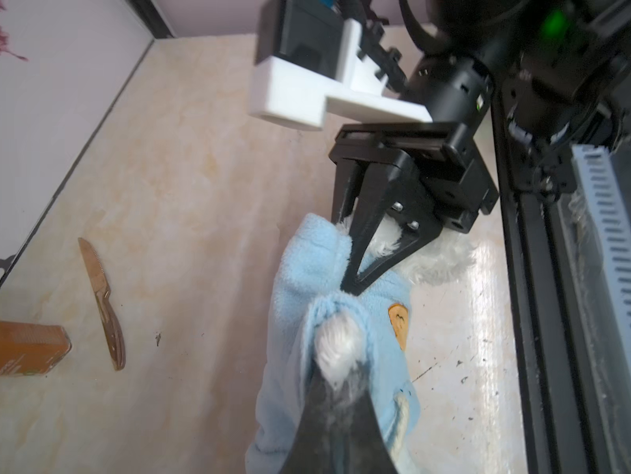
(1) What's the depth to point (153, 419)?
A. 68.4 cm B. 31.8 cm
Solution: B.
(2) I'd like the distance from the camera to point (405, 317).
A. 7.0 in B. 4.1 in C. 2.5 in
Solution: A.
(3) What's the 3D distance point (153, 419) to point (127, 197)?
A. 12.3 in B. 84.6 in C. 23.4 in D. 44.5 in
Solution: A.
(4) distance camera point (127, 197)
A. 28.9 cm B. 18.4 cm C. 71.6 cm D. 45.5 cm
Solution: D.
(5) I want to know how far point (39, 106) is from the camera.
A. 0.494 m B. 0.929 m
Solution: A.
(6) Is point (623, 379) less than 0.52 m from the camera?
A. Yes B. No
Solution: A.
